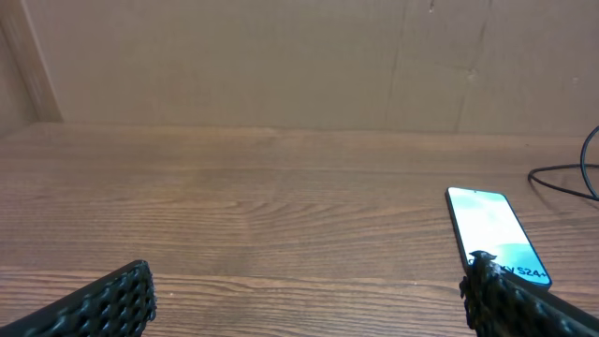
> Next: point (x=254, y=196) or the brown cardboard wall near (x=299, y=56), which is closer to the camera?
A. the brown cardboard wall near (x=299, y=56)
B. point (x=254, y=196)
B.
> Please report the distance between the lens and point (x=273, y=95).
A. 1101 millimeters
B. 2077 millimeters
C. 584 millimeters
C.
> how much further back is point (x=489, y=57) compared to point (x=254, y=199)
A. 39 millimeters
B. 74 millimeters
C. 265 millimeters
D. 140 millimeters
D.
